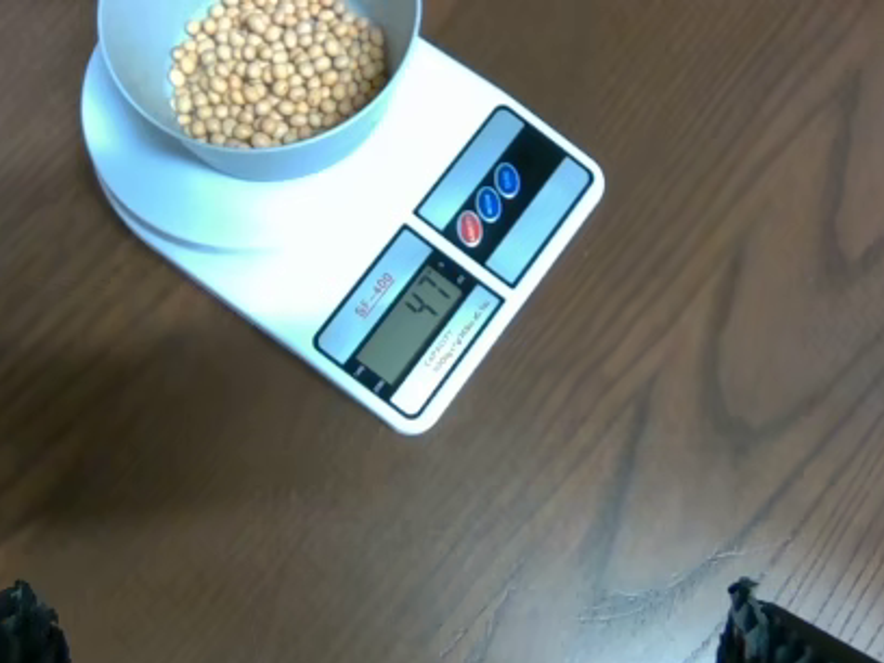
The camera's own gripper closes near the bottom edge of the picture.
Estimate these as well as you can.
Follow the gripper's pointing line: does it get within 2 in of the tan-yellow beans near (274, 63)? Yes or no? no
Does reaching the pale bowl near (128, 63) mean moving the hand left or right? left
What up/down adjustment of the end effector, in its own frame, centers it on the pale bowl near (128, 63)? 2.6 in up
